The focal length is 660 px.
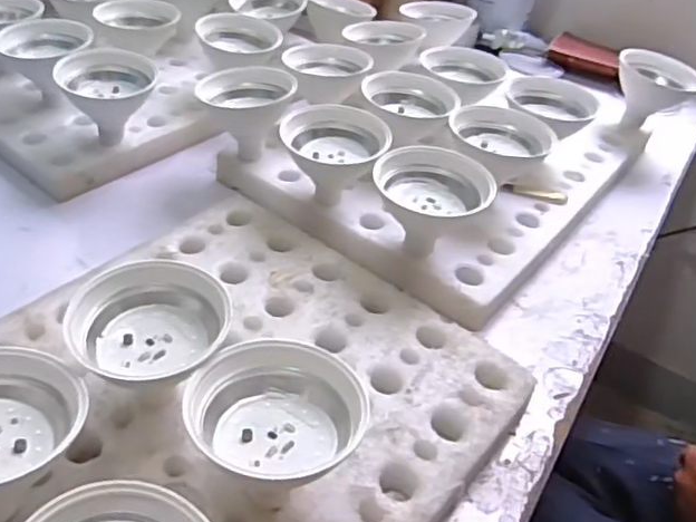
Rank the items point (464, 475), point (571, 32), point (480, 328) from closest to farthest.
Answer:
1. point (464, 475)
2. point (480, 328)
3. point (571, 32)

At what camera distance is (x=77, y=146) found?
754 mm

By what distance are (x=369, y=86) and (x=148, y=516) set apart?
560 mm

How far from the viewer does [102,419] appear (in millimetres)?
481

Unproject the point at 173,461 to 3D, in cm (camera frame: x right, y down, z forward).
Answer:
(-12.6, 14.4, 46.9)

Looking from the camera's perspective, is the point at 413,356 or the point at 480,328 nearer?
the point at 413,356

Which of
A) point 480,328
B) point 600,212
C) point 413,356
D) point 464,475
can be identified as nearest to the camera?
point 464,475

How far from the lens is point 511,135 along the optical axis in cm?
75.5

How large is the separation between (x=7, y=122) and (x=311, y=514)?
1.997ft

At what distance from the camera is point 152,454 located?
1.543 ft

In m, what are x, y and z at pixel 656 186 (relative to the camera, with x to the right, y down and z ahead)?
(0.412, -0.101, 0.919)

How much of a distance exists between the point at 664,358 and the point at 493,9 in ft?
2.628

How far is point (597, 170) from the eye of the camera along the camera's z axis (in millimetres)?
864

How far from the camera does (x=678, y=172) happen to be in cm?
95.1

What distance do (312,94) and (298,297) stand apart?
349 millimetres

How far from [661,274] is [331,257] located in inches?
38.19

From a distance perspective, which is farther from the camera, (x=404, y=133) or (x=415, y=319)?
(x=404, y=133)

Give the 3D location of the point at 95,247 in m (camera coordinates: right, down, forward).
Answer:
(-0.270, -0.015, 0.679)

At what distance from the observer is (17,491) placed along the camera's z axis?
1.413 ft

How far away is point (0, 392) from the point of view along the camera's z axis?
1.367 feet

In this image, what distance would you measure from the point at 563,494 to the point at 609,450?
10.6 cm

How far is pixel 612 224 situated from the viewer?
0.838 meters

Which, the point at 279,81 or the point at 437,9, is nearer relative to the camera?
the point at 279,81
